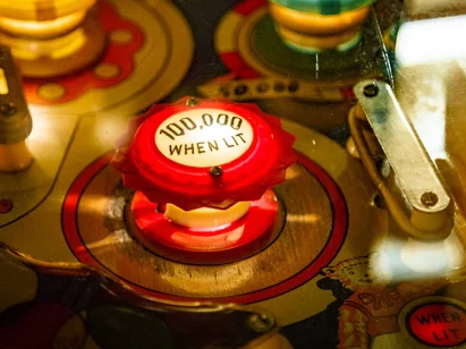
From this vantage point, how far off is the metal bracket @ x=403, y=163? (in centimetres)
71.5 centimetres

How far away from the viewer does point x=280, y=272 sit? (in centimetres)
72.1 centimetres

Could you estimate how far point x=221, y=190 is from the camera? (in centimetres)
70.0 centimetres

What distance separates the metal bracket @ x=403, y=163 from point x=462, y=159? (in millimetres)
55 millimetres

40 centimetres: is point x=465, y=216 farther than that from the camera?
yep

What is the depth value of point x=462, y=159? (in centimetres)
75.7 centimetres

